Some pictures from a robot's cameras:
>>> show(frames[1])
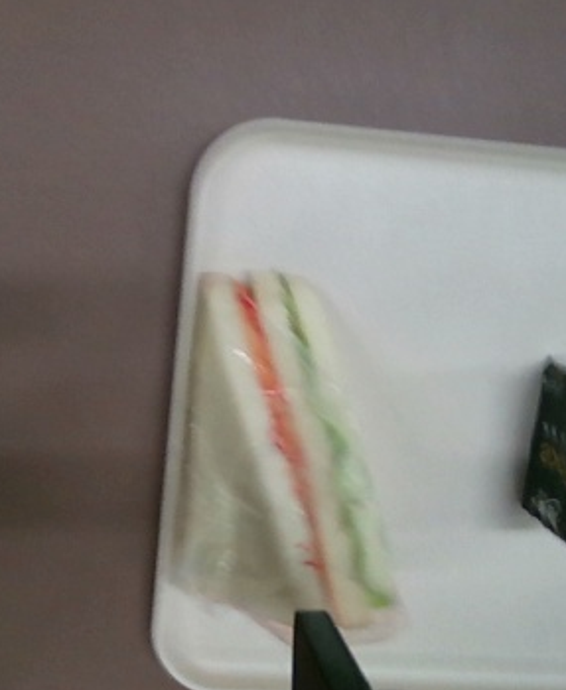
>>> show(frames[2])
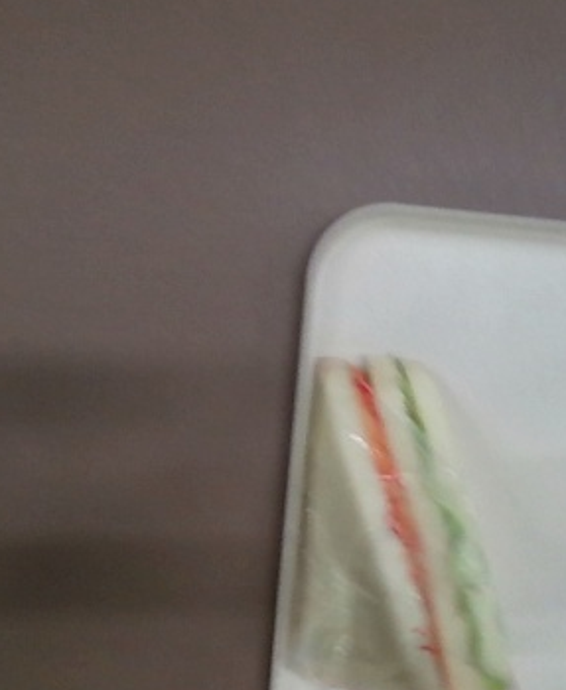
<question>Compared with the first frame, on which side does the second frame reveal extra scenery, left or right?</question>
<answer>left</answer>
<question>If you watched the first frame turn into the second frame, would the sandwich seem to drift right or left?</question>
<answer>right</answer>
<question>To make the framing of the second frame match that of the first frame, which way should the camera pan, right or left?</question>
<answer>right</answer>
